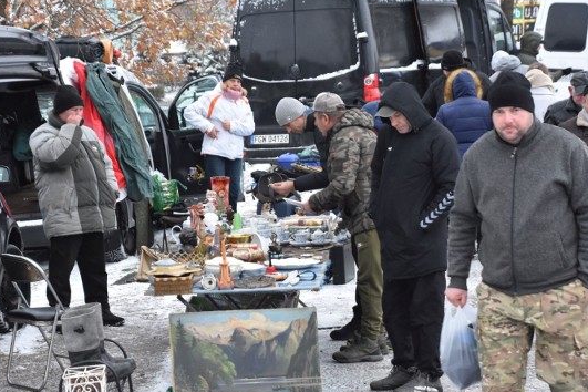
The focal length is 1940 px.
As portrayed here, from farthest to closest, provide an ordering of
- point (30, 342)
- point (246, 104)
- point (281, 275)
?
1. point (246, 104)
2. point (30, 342)
3. point (281, 275)

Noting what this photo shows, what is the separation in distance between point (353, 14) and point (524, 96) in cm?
1486

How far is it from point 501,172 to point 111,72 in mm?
10740

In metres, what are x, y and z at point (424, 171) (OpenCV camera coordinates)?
(0.73, -0.14, 10.89)

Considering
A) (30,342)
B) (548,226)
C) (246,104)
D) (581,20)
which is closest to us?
(548,226)

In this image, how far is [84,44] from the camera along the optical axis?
62.2 ft

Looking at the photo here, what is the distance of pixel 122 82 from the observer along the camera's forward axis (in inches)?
744

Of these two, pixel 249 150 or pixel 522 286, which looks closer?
pixel 522 286

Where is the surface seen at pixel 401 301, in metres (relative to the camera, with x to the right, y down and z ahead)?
(0.63, 0.62, 11.42)

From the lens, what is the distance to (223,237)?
1150 centimetres

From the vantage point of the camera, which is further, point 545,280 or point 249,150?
point 249,150

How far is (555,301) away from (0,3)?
20.8 metres

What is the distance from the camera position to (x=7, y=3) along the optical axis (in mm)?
29078

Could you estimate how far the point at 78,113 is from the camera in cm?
1399

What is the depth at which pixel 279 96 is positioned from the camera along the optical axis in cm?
2416

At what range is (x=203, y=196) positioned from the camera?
2175 centimetres

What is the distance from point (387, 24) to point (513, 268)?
53.1 feet

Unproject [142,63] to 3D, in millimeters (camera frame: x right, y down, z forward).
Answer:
(-2779, -2424, 35589)

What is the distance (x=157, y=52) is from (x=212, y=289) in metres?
24.2

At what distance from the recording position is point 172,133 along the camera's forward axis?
2163 centimetres

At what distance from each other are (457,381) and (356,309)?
404cm

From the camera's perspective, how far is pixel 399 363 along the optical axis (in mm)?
11640
